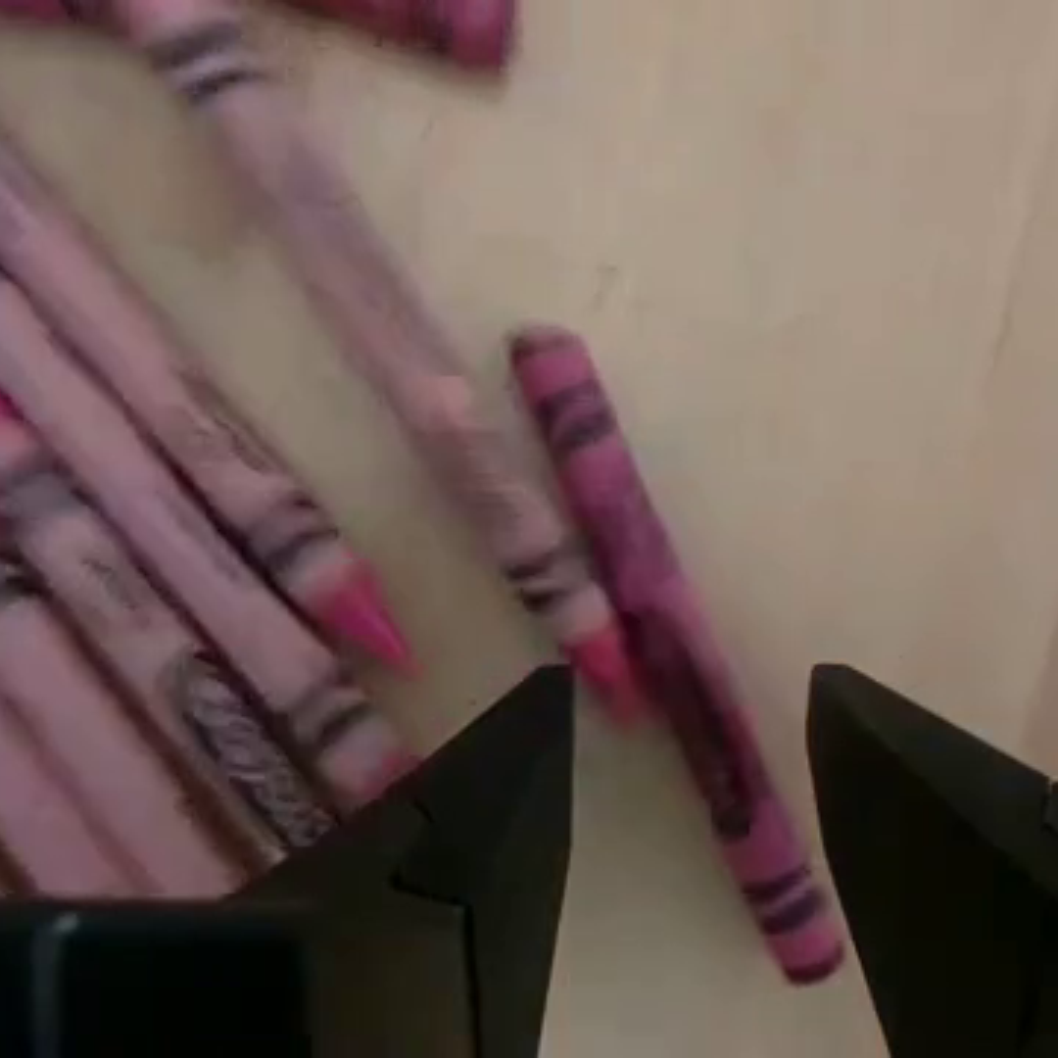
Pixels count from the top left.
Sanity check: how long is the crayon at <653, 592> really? Roughly 86 mm at its longest.
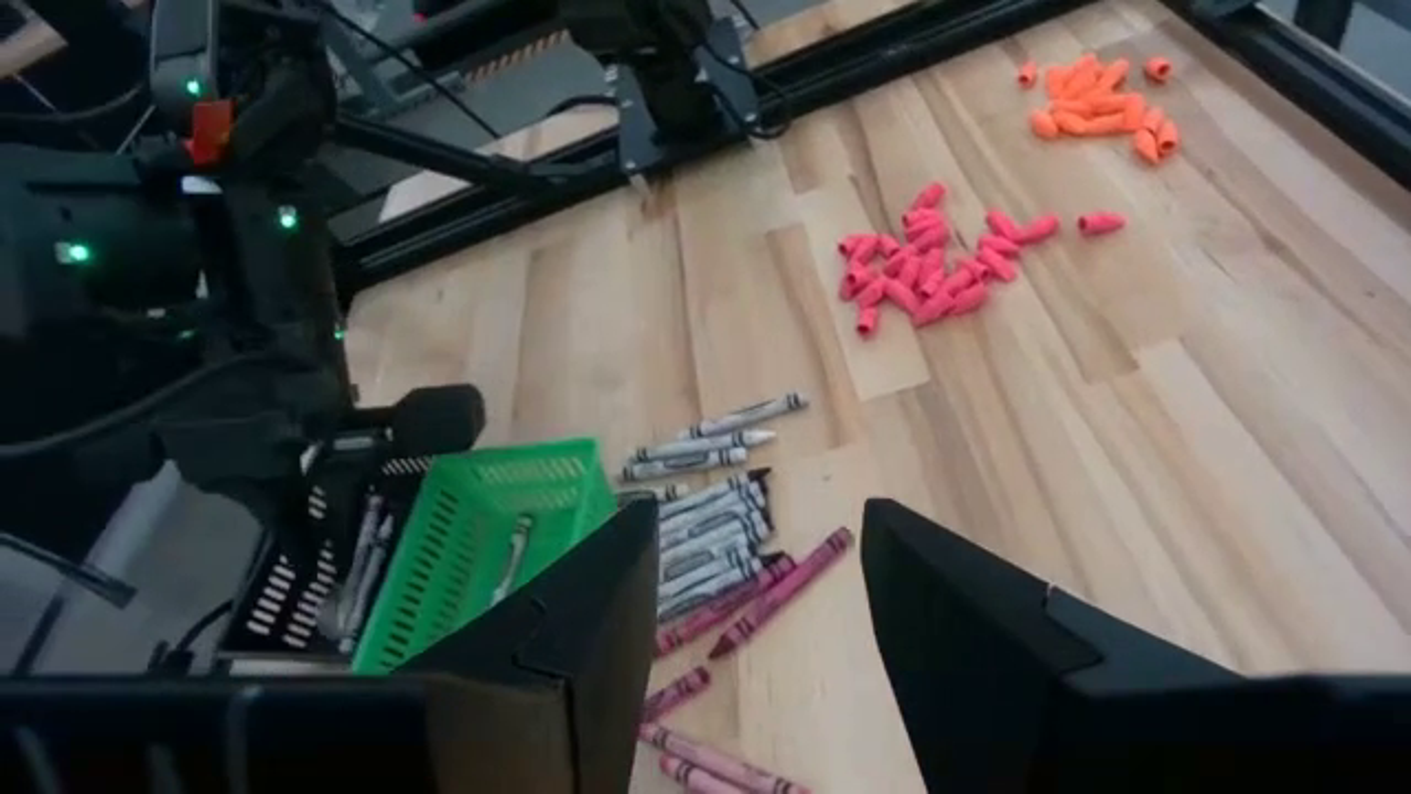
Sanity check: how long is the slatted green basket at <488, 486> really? Roughly 135 mm at its longest.
